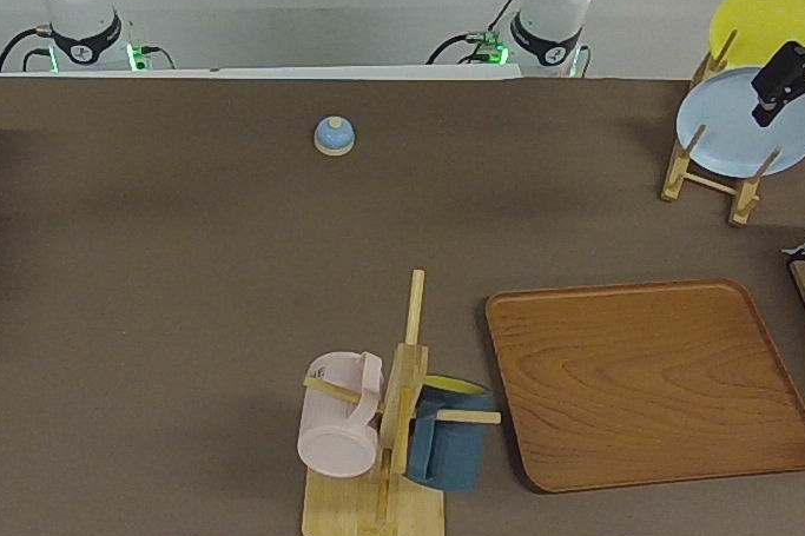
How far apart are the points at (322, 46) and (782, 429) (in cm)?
143.7
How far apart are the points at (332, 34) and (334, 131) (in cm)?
90.4
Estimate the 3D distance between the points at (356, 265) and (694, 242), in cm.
49.8
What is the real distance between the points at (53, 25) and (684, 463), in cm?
117.4
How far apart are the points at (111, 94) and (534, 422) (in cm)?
82.9
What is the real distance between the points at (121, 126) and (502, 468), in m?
0.764
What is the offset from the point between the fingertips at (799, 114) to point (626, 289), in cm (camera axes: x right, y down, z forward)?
-7.9, 20.7, 24.0
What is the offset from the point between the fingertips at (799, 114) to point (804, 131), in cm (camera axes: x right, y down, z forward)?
18.8, -1.6, 27.1
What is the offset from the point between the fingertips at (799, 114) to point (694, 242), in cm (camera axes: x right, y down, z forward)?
4.5, 14.3, 29.6
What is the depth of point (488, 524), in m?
0.831
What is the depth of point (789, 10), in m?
1.100
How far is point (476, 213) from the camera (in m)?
1.085
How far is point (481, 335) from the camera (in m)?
0.967
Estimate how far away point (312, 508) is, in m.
0.828
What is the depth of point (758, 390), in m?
0.927
